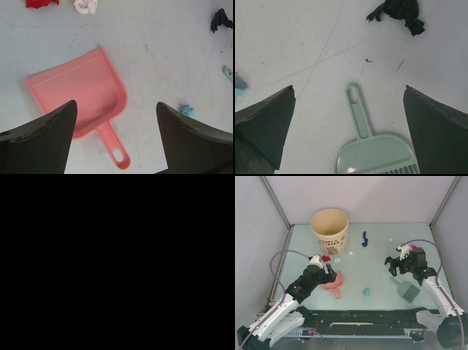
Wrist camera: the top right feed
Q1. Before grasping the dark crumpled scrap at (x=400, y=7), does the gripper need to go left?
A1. No.

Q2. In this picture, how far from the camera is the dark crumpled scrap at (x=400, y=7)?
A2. Roughly 27.2 cm.

